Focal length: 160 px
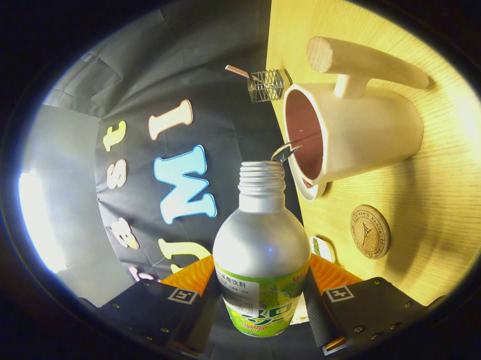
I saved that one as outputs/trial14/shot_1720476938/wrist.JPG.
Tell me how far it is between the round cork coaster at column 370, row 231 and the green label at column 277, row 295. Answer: 0.153 m
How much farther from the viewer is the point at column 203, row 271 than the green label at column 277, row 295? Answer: 0.022 m
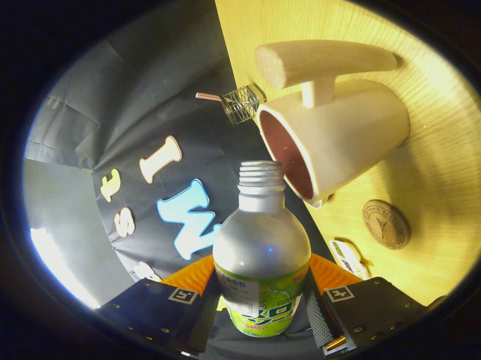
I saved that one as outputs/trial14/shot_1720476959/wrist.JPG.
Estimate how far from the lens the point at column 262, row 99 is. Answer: 0.329 m
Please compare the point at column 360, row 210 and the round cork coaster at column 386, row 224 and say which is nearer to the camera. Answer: The round cork coaster at column 386, row 224
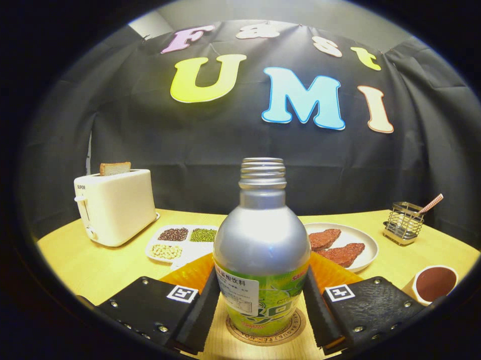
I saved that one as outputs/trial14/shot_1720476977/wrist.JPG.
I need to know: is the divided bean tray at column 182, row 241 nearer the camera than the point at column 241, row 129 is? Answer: Yes
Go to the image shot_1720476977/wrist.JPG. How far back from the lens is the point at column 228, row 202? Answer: 0.553 m
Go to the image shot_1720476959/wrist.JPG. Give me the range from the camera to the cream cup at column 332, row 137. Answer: 0.063 m
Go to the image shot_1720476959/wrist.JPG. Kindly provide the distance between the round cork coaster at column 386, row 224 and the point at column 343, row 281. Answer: 0.129 m
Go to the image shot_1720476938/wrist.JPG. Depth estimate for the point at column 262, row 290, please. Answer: 0.075 m
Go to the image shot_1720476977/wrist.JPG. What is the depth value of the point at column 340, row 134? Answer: 0.511 m
